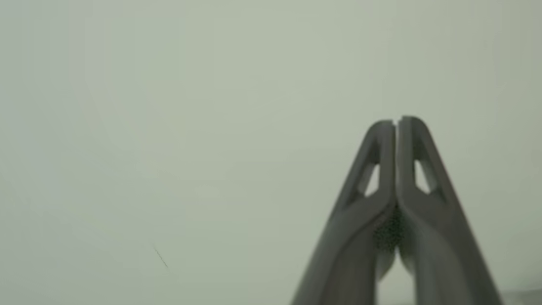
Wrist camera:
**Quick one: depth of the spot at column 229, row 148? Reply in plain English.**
The spot at column 229, row 148 is at a depth of 26.9 in.

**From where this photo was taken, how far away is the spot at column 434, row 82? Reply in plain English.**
The camera is separated from the spot at column 434, row 82 by 23.4 in.

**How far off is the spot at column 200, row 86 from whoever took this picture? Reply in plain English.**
Along the camera's viewing axis, the spot at column 200, row 86 is 24.6 in out.

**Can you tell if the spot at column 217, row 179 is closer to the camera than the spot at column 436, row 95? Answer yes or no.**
No

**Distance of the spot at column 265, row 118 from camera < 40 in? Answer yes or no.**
Yes

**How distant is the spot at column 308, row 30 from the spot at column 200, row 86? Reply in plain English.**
The distance of the spot at column 200, row 86 from the spot at column 308, row 30 is about 6.0 in.

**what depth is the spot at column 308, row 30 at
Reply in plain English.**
The distance from the camera to the spot at column 308, row 30 is 22.2 in.

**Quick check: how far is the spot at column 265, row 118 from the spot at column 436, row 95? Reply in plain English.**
Taking depth into account, the spot at column 265, row 118 and the spot at column 436, row 95 are 8.9 in apart.

